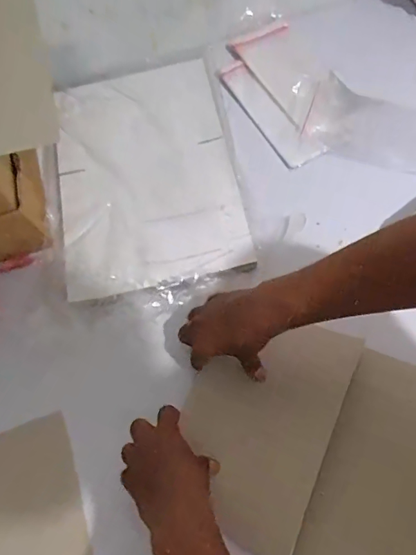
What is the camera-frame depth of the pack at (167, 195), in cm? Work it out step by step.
Edges: (115, 78), (164, 287)
Actual size across the view ≈ 29.3 cm
Size in pixels = √((164 - 115)² + (287 - 78)²) = 215 px
Focal length ≈ 430 px
Depth = focal length · actual size / size in pixels = 430 · 29.3 / 215 = 58.6 cm
